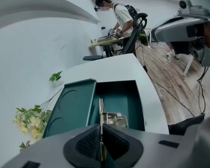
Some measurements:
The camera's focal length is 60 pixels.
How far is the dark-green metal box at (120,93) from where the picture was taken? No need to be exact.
9 in.
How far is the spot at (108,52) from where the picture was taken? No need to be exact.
48 in.
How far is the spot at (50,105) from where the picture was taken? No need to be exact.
11 in.
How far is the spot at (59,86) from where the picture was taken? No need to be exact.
16 in.
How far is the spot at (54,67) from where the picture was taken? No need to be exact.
17 in.
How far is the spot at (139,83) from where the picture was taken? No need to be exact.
10 in.
